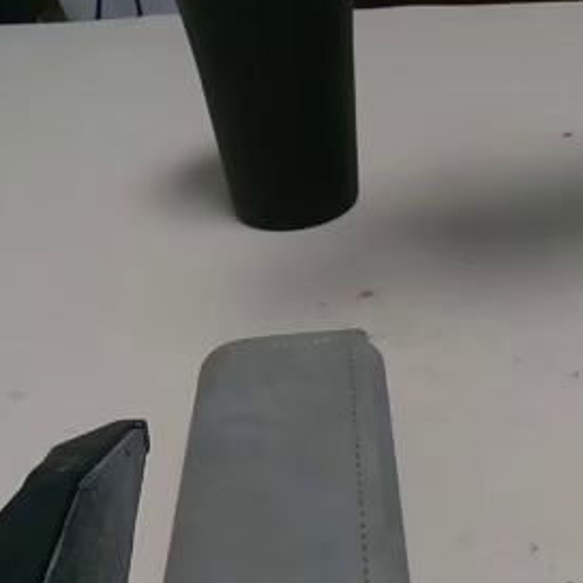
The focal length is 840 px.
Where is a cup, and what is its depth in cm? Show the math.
Position in the image: (273, 73)
Edges: (206, 96), (352, 53)
Size in pixels = sqrt((352 - 206)^2 + (96 - 53)^2) = 152 px
True size: about 6.2 cm
Depth = focal length * true size / size in pixels = 840 * 6.2 / 152 = 34.3 cm
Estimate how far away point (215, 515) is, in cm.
20.4
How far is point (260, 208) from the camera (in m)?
0.371
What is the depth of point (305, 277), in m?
0.340
